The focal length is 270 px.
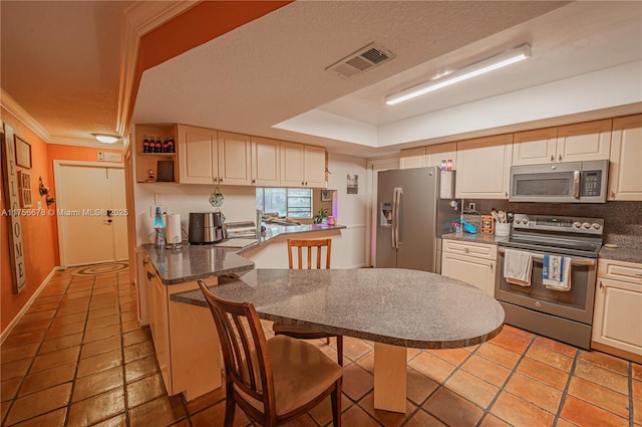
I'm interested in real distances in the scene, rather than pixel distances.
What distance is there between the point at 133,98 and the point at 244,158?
1.22 m

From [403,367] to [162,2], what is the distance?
7.60 ft

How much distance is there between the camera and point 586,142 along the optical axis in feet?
8.41

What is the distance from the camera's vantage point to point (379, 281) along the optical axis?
1677 mm

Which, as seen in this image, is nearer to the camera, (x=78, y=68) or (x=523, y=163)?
(x=78, y=68)

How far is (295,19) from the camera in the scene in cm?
110

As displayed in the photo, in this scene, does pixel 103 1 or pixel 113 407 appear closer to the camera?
pixel 103 1

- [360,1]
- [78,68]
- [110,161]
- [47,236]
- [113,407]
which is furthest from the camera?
[110,161]

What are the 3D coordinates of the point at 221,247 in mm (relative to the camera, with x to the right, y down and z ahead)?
(-952, 325, 2549)

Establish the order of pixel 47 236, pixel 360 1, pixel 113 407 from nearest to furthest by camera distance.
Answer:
1. pixel 360 1
2. pixel 113 407
3. pixel 47 236

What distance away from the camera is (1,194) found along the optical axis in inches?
101

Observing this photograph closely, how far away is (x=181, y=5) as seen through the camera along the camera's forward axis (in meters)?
1.25

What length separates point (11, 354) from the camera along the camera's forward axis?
7.47 feet

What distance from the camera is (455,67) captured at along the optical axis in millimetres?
2184

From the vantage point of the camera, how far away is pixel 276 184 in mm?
3455

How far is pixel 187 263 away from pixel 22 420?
1.26 metres

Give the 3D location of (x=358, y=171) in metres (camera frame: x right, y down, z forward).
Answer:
(0.69, -0.77, 4.90)

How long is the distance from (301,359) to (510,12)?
5.94 ft

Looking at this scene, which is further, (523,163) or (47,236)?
(47,236)

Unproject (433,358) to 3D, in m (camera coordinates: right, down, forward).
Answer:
(0.95, 1.22, 2.25)

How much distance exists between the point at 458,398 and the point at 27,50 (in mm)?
3713

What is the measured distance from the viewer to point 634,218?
2.54 m

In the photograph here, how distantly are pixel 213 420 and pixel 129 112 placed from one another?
2.63 metres
